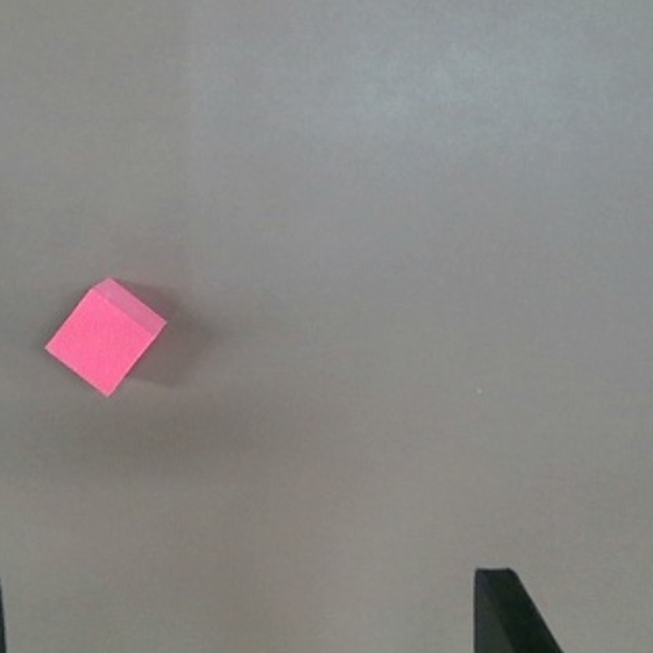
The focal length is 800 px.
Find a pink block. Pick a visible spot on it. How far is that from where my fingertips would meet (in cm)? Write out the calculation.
Where the fingertips would meet: pixel (239, 585), depth: about 16.4 cm
Pink block: pixel (106, 333), depth: about 59.6 cm
Ahead = object depth - fingertip depth = 59.6 - 16.4 = 43.2 cm
Right of the fingertips: about -12.7 cm
Down from the fingertips: about -3.1 cm
Total distance = sqrt(ahead^2 + right^2 + down^2) = sqrt(43.2^2 + (-12.7)^2 + (-3.1)^2) = 45.1 cm
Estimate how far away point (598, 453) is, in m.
0.671
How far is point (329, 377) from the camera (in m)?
0.663
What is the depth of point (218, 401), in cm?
66.6
